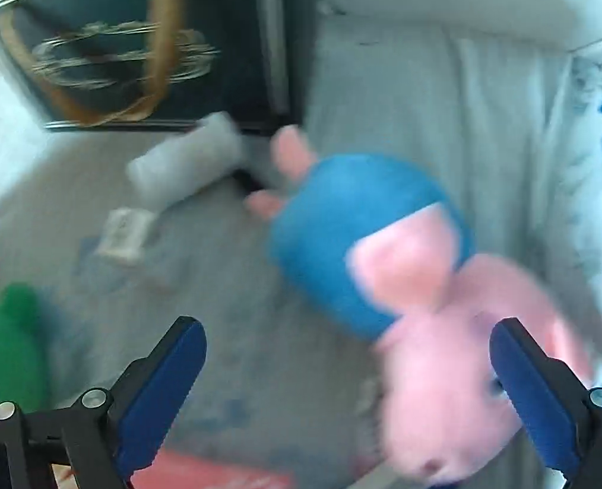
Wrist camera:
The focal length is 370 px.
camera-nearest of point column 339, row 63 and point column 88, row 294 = point column 88, row 294
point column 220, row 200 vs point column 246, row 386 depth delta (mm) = 47
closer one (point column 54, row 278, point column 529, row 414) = point column 529, row 414
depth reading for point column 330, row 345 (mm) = 221
